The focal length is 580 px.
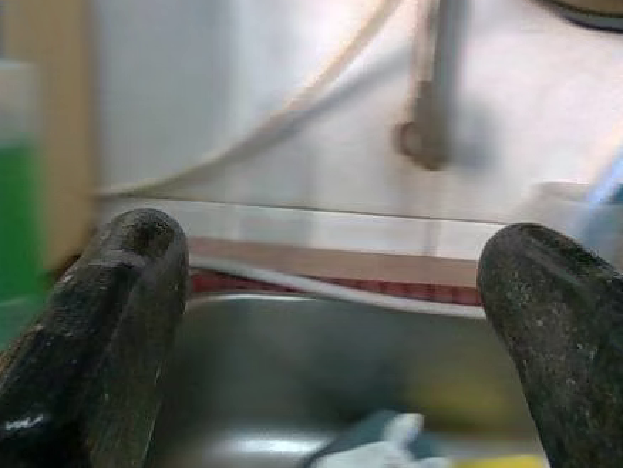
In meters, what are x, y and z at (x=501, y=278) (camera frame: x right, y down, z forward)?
(0.033, 0.008, 0.100)

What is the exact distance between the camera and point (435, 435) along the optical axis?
19.41 inches

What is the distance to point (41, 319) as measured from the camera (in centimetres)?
6.5

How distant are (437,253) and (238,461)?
0.252 metres

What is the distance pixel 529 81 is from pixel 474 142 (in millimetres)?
69

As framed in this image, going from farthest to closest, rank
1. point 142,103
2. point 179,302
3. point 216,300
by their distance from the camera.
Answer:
point 142,103, point 216,300, point 179,302

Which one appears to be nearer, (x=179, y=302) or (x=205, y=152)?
(x=179, y=302)

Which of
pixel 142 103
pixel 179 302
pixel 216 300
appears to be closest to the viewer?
pixel 179 302

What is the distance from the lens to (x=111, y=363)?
6.4cm

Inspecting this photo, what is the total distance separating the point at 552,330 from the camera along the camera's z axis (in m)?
0.082

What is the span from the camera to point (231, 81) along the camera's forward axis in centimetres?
49.0

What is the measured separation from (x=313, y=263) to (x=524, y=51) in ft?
0.841

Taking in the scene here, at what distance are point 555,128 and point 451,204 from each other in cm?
11.1

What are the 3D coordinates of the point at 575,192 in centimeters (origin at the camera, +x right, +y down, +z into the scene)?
(21.9, -3.5, 47.7)

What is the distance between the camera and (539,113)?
499 mm

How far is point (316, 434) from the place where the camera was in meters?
0.479

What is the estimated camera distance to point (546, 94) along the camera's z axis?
493 millimetres

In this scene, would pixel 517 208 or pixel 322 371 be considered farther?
pixel 517 208

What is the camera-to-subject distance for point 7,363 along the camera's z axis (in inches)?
2.36

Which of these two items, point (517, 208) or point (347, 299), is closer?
point (347, 299)

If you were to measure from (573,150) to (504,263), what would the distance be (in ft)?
1.519

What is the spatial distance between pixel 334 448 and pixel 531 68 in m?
0.349

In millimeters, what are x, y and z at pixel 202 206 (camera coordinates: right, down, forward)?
(-102, -25, 526)
